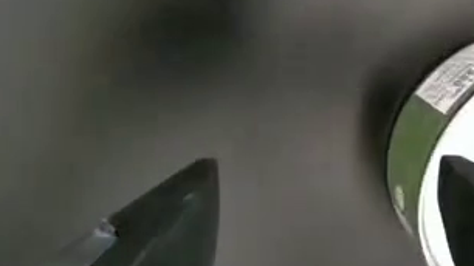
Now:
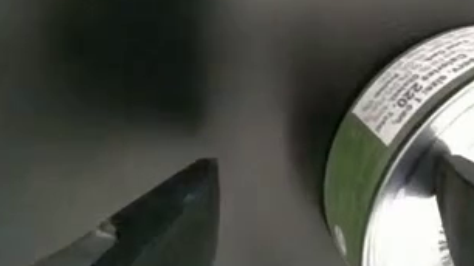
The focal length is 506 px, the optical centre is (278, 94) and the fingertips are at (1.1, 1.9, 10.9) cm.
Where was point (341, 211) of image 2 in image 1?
[400, 172]
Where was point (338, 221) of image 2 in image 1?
[397, 181]
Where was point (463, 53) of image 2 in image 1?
out of view
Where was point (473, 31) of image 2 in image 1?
out of view
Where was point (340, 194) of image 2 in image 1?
[400, 157]
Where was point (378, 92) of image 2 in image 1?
[438, 77]
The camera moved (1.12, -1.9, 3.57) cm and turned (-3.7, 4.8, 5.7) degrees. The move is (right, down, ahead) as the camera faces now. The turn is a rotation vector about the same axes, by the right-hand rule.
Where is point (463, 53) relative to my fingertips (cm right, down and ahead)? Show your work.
Match in image 1: out of view, so can't triangulate
Estimated depth ≈ 10.8 cm
Right of the camera = (x - centre x) · depth / focal length = (463 - 278) · 10.8 / 506 = 3.9 cm
Down from the camera = (y - centre y) · depth / focal length = (53 - 94) · 10.8 / 506 = -0.9 cm
Offset = (right, down, depth) - fingertips = (3.9, -0.9, 10.8) - (1.1, 1.9, 10.9) = (2.8, -2.8, -0.1) cm
If I closed now, would that point be between the fingertips? no
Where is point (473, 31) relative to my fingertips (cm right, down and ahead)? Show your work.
Match in image 1: out of view, so can't triangulate
Estimated depth ≈ 11.9 cm
Right of the camera = (x - centre x) · depth / focal length = (473 - 278) · 11.9 / 506 = 4.6 cm
Down from the camera = (y - centre y) · depth / focal length = (31 - 94) · 11.9 / 506 = -1.5 cm
Offset = (right, down, depth) - fingertips = (4.6, -1.5, 11.9) - (1.1, 1.9, 10.9) = (3.5, -3.4, 1.0) cm
If I closed now, would that point be between the fingertips? no
